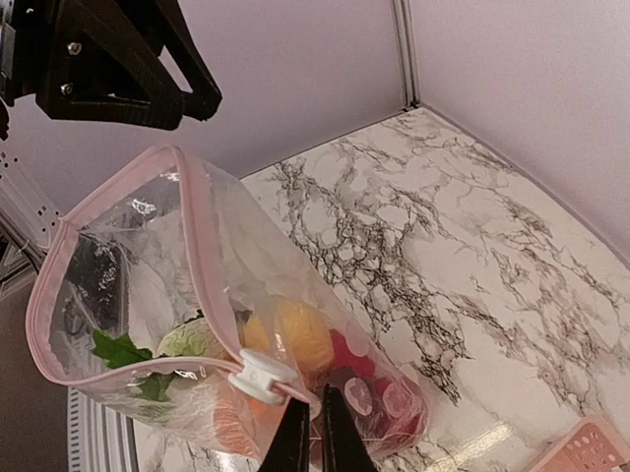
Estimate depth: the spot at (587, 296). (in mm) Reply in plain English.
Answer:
The camera is 326 mm from the spot at (587, 296).
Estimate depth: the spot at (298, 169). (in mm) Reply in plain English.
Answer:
The camera is 655 mm from the spot at (298, 169).
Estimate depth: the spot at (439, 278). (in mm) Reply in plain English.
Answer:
The camera is 413 mm from the spot at (439, 278).
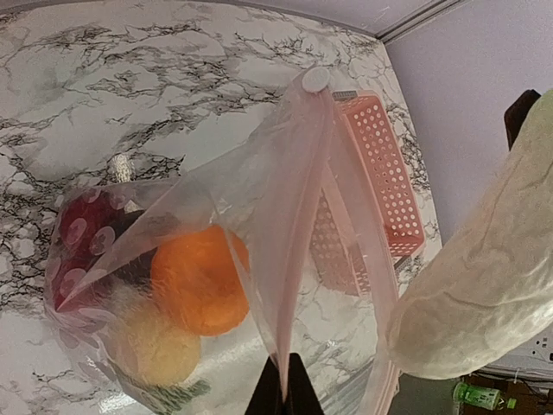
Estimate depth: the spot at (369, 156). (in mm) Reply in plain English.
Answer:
The camera is 527 mm from the spot at (369, 156).
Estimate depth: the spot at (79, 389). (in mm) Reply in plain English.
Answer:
The camera is 241 mm from the spot at (79, 389).
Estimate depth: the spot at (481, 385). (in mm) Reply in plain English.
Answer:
The camera is 646 mm from the spot at (481, 385).
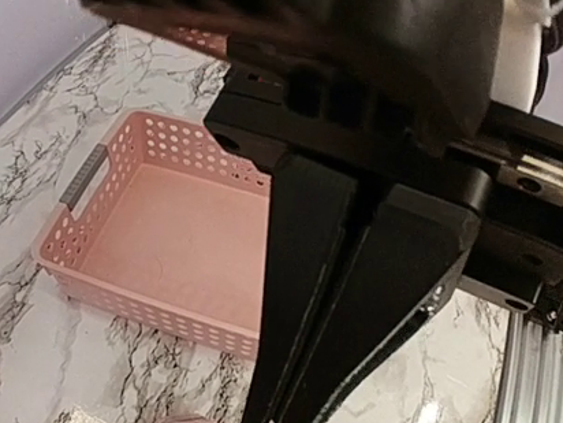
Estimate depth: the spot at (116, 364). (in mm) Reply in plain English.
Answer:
The camera is 395 mm from the spot at (116, 364).
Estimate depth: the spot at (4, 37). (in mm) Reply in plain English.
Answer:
The camera is 530 mm from the spot at (4, 37).
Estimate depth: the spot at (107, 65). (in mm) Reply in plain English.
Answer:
The camera is 656 mm from the spot at (107, 65).
